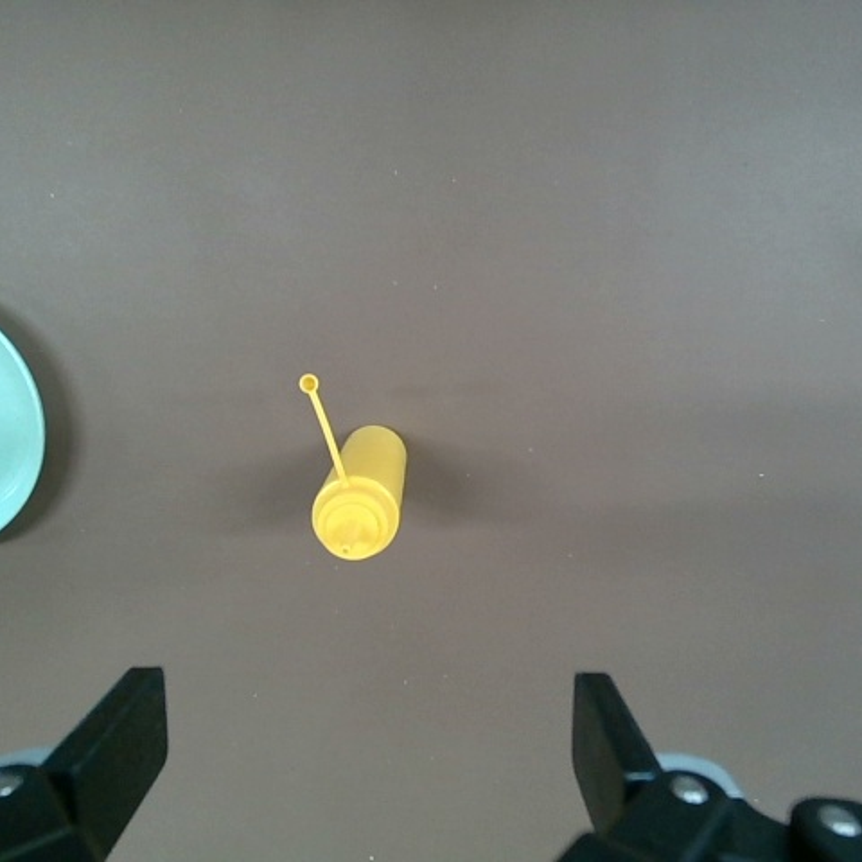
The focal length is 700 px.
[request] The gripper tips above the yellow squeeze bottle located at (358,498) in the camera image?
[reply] No.
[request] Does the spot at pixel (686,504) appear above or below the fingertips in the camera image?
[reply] The spot at pixel (686,504) appears above the fingertips in the camera image.
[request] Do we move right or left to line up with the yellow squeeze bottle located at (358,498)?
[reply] The yellow squeeze bottle located at (358,498)? left.
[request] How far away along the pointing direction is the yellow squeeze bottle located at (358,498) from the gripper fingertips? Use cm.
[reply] About 20.4 centimeters, forward only.
